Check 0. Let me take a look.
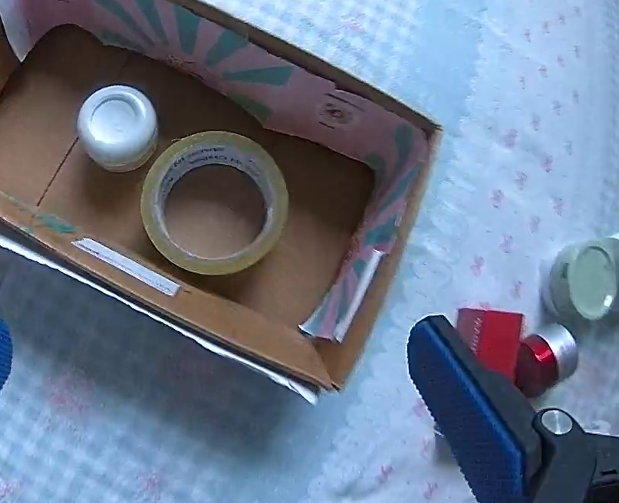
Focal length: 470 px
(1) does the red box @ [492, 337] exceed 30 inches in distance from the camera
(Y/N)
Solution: N
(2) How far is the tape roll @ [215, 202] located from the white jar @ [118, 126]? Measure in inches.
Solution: 3.6 inches
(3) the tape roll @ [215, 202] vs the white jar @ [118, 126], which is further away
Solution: The tape roll
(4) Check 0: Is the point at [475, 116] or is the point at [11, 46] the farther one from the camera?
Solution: The point at [475, 116]
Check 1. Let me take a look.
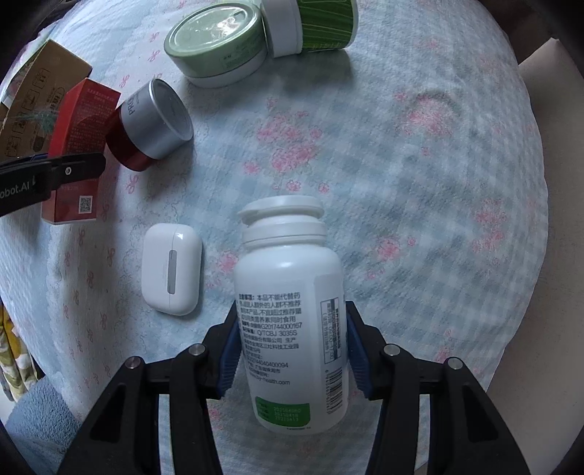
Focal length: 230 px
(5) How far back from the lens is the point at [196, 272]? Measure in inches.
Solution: 5.0 inches
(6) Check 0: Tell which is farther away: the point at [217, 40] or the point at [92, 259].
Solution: The point at [217, 40]
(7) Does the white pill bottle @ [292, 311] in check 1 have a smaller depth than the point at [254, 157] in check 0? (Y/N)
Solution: Y
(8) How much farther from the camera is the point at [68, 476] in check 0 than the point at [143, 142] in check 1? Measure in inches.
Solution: 7.5 inches
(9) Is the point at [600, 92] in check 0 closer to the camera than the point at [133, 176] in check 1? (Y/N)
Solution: N
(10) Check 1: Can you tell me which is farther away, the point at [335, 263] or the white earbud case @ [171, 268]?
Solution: The white earbud case @ [171, 268]
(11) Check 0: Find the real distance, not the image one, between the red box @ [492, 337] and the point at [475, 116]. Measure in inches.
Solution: 7.4 inches
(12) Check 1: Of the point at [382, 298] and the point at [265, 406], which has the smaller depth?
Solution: The point at [265, 406]
